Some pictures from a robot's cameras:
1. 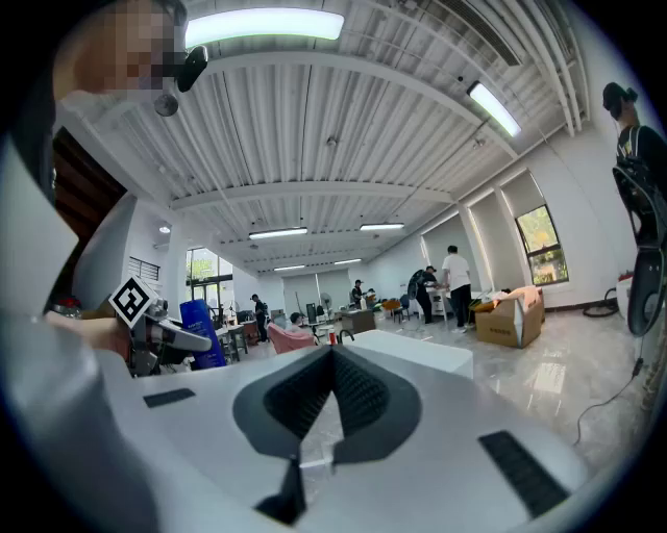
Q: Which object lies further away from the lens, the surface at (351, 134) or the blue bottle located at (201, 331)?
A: The surface at (351, 134)
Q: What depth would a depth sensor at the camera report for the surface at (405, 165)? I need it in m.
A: 2.18 m
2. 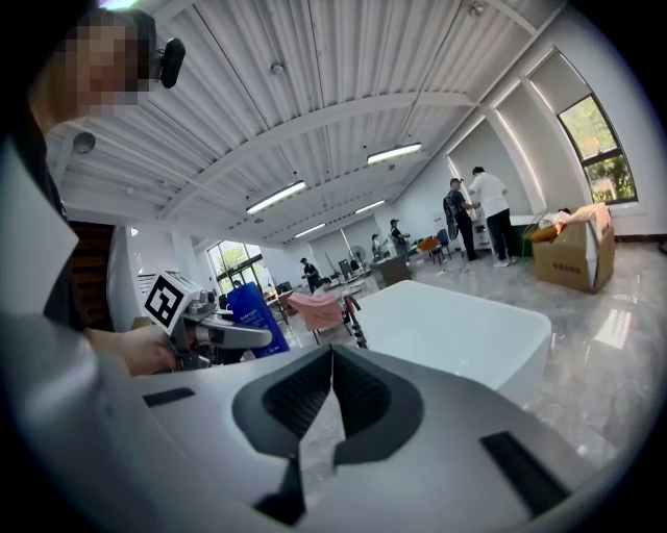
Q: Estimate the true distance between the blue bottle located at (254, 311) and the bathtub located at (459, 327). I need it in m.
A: 1.21 m
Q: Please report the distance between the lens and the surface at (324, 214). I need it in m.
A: 4.82 m
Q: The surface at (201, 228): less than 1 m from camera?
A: No
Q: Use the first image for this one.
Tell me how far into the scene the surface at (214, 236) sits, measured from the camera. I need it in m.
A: 3.13 m
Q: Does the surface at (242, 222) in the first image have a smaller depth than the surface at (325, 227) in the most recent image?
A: Yes
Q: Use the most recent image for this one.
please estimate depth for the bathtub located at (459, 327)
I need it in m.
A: 0.87 m
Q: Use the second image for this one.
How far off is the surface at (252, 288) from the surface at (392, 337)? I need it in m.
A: 1.66 m
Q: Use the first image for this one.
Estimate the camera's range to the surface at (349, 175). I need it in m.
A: 2.29 m
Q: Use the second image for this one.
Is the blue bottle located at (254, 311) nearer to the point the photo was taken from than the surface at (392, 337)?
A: Yes
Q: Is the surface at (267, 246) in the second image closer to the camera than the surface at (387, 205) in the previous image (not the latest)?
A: No
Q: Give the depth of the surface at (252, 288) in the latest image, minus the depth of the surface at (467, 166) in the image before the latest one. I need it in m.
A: -1.94 m
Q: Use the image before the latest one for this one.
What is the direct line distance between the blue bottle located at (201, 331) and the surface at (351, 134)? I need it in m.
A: 2.23 m
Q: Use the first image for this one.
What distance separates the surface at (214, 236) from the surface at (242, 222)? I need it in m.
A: 0.99 m
